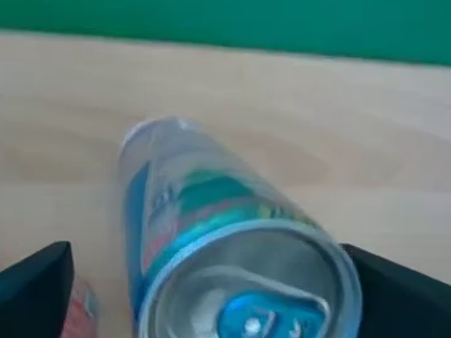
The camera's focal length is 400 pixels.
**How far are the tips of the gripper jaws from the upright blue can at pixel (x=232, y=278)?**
It's 1.0 in.

